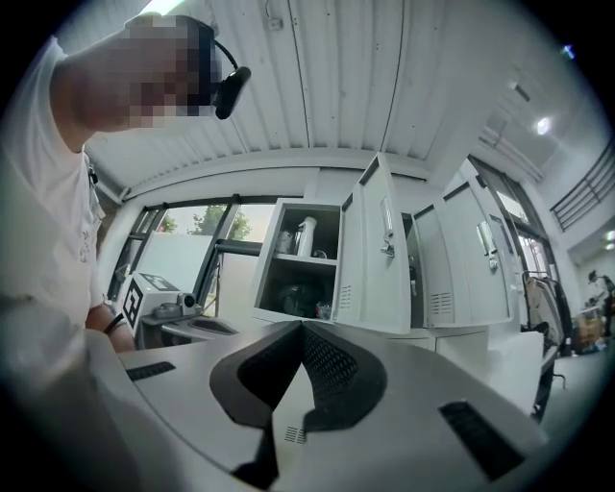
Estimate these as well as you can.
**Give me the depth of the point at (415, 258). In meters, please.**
Approximately 0.463 m

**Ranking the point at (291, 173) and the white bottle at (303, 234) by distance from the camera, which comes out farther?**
The point at (291, 173)

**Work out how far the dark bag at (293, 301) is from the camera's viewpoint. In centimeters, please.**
Approximately 48.3 cm

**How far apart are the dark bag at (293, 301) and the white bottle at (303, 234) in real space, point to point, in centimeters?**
Approximately 27.5 cm

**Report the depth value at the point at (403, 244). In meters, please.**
Approximately 0.221 m

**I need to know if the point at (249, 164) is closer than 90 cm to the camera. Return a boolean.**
False

